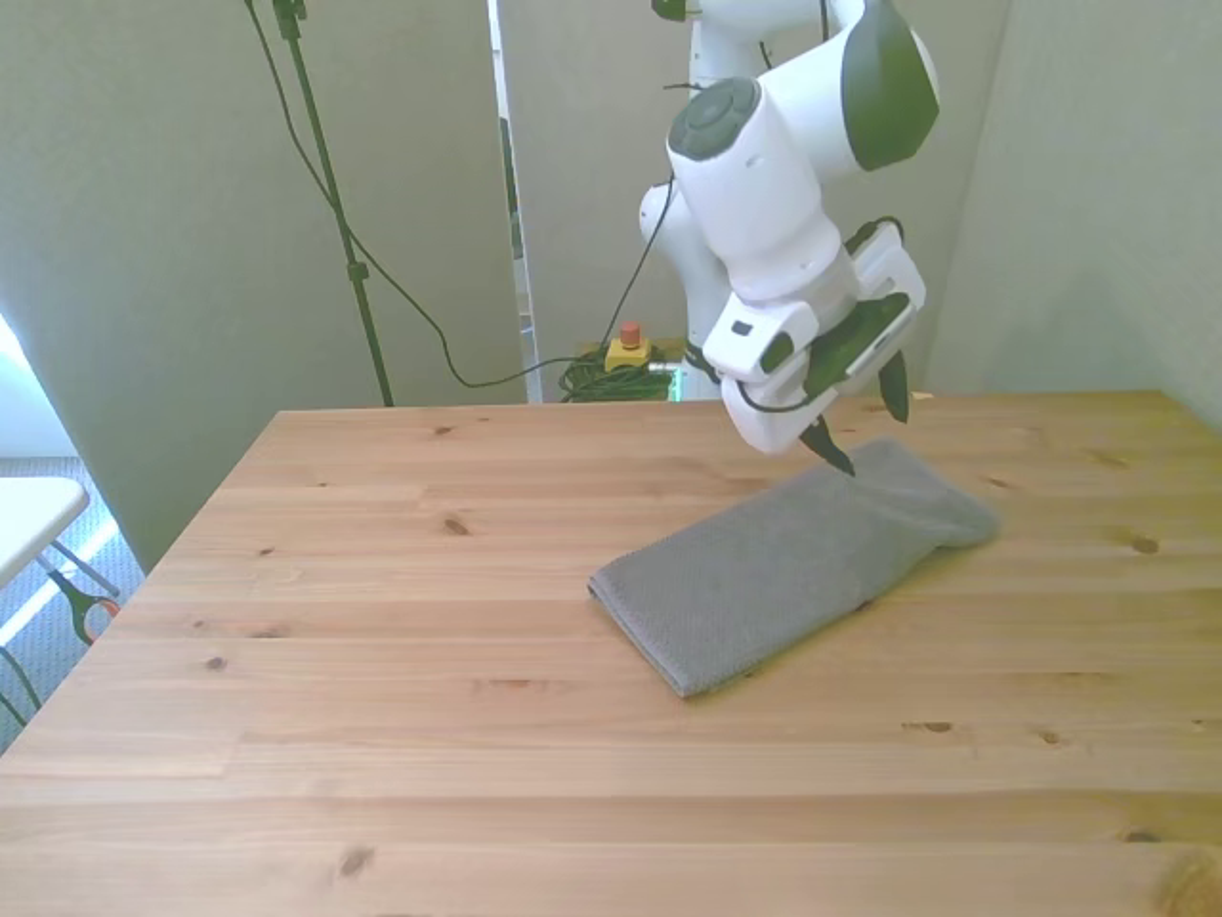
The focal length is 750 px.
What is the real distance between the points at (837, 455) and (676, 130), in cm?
31.1
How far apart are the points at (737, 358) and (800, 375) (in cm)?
6.9
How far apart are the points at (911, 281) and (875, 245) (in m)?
0.047
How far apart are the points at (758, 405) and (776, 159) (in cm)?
17.9
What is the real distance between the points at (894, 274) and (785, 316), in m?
0.126
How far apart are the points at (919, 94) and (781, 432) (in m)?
0.256
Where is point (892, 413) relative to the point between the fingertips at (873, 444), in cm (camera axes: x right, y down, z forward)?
1.8, -2.8, 0.0
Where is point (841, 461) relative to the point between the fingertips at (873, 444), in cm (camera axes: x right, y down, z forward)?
-3.9, 1.6, -2.9
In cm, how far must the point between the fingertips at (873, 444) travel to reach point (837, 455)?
5.7
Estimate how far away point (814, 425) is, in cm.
63.3
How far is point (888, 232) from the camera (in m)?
0.602
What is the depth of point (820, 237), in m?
0.526
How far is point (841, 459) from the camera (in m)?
0.665
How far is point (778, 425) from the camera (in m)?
0.603
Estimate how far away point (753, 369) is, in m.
0.552
